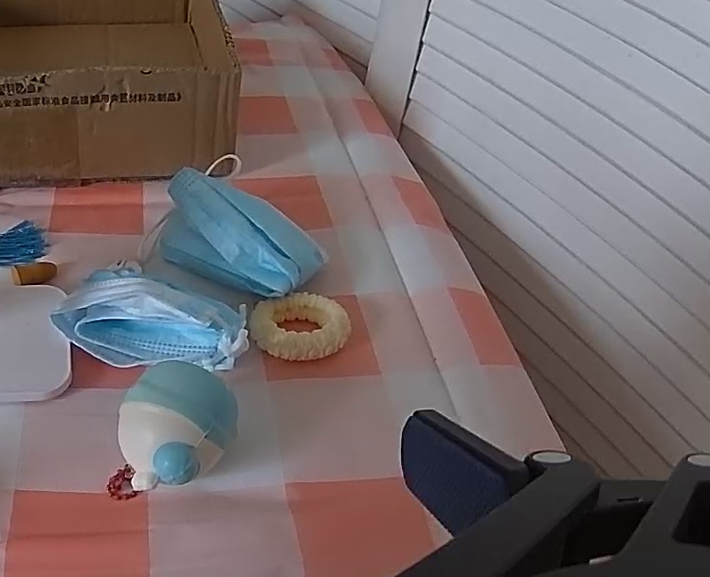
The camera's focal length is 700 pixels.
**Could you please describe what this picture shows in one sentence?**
A gripper reaches over a checked cloth holding two blue face masks, a cream scrunchie, a rounded blue-and-white toy, part of a cardboard box and a few other items.

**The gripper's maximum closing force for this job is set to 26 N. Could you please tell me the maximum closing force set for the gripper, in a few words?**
It is 26 N.

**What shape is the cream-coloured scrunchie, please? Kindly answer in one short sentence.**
It is shaped like a ring.

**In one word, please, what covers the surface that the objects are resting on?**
Cloth

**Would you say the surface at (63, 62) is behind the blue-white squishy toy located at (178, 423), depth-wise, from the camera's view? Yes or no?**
Yes.

